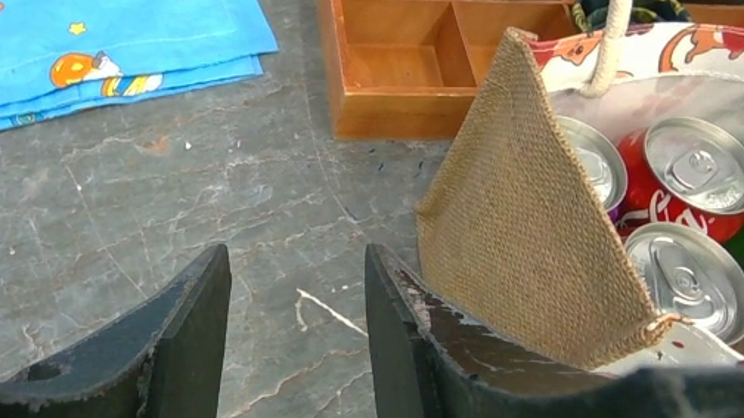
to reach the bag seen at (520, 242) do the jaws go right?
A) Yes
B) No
A)
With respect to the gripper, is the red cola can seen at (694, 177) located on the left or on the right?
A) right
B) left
A)
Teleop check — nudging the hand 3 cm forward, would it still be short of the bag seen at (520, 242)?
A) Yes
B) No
A)
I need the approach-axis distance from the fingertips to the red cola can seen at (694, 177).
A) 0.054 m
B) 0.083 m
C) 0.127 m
B)
